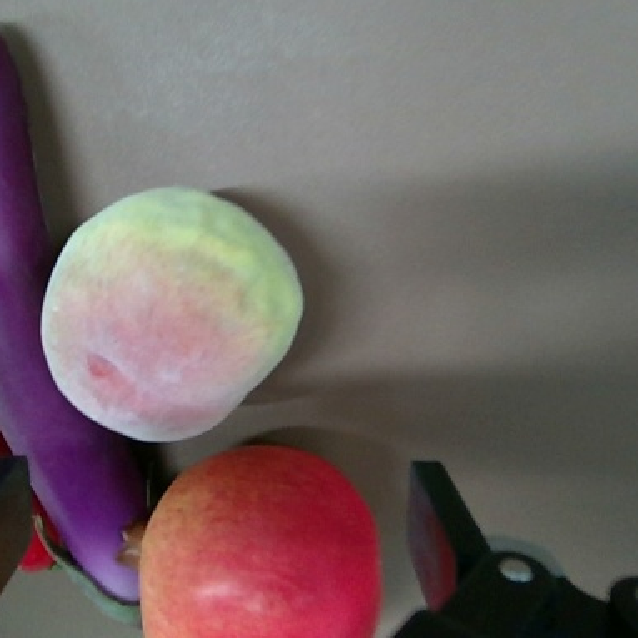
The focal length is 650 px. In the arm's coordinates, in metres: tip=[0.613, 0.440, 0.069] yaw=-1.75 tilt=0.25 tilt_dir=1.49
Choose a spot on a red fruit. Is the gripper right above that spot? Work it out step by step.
Red fruit: pixel (260, 547)
Where the gripper would land: (284, 380)
Offset right in the picture ≈ 0.006 m (measured in the arm's xy plane; from this camera angle, the point appears left of the landing spot)
Offset up in the picture ≈ -0.026 m
Picture right, in the arm's axes = (cos(yaw), sin(yaw)) = (cos(-1.75), sin(-1.75)) = (-0.178, -0.984)
Picture up, in the arm's axes = (-sin(yaw), cos(yaw)) = (0.984, -0.178)
Move = offset right × picture right + offset up × picture up = 0.006 × (-0.178, -0.984) + (-0.026) × (0.984, -0.178) = (-0.027, -0.001) m
New position = tip + move = (0.613, 0.440) + (-0.027, -0.001) = (0.586, 0.439) m
Length of the move = √((-0.027)² + (-0.001)²) = 0.027 m
Lined up (within 0.02 m)? 0.027 ≥ 0.02, so no
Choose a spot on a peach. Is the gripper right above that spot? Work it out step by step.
Peach: pixel (172, 309)
Where the gripper would land: (284, 380)
Offset right in the picture ≈ -0.016 m
Offset up in the picture ≈ 0.042 m
Picture right, in the arm's axes = (cos(yaw), sin(yaw)) = (cos(-1.75), sin(-1.75)) = (-0.178, -0.984)
Picture up, in the arm's axes = (-sin(yaw), cos(yaw)) = (0.984, -0.178)
Move = offset right × picture right + offset up × picture up = -0.016 × (-0.178, -0.984) + 0.042 × (0.984, -0.178) = (0.044, 0.008) m
New position = tip + move = (0.613, 0.440) + (0.044, 0.008) = (0.657, 0.448) m
Length of the move = √(0.044² + 0.008²) = 0.045 m
Lined up (within 0.02 m)? 0.045 ≥ 0.02, so no
